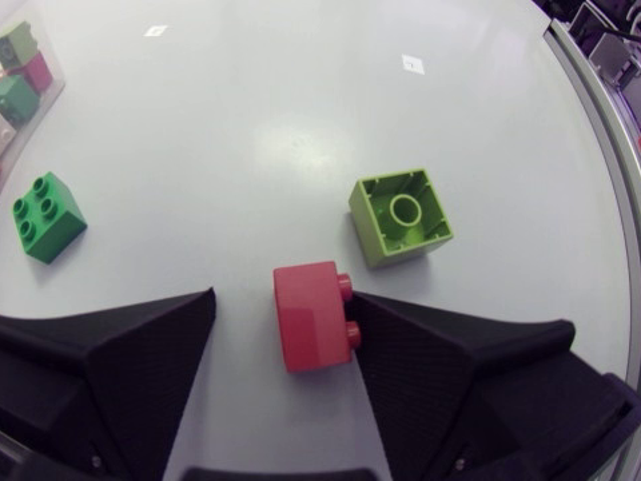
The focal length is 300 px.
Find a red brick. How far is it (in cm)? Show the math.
Pixel: (311, 314)
Edges: (278, 321), (344, 311)
Span in the image = √((344 − 278)² + (321 − 311)²) = 67 px
Physical span ≈ 1.9 cm
Depth = focal length × physical span ÷ span in the image = 300 × 1.9 ÷ 67 = 8.5 cm
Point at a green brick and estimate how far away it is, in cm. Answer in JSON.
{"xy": [50, 218], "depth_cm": 10.9}
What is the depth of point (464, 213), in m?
0.131
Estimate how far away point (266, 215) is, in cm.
13.0
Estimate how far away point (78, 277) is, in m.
0.118
